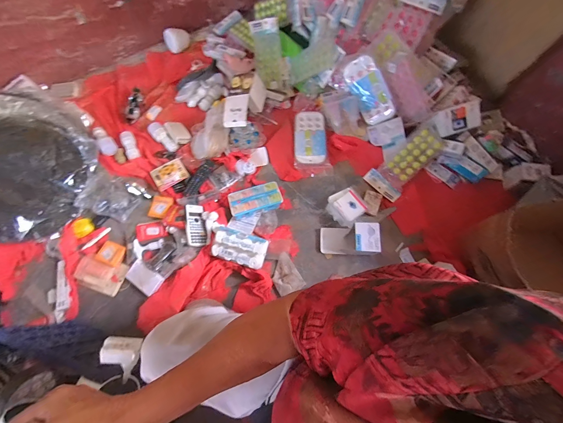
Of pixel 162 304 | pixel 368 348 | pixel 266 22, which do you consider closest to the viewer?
pixel 368 348

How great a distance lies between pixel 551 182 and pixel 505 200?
144 mm

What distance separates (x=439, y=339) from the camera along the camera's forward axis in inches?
5.49

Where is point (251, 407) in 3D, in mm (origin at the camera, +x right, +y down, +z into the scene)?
(-49, 317, 411)

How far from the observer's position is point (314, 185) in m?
1.023

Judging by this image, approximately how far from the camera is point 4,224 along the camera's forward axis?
0.847 m

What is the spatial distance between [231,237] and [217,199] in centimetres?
19.0

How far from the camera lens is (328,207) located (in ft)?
3.045

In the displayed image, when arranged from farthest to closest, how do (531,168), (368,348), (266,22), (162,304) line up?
(266,22) → (531,168) → (162,304) → (368,348)

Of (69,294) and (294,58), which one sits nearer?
(69,294)

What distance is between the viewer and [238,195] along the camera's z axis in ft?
3.058

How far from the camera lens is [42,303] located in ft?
2.771

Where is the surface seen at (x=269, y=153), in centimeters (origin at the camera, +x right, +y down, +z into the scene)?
(-4.7, -23.7, 103.1)

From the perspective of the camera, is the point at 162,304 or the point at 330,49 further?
the point at 330,49

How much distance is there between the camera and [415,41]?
885 mm

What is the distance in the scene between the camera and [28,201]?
2.929 feet

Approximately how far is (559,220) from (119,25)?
6.127 ft

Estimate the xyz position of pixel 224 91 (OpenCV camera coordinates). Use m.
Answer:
(-0.255, -0.537, 1.137)

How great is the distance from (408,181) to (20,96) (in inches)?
60.49

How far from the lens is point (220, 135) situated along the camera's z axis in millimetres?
1007

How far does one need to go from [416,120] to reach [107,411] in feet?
3.737

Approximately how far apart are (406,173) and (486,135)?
34.4 centimetres

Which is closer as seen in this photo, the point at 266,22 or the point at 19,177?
the point at 19,177
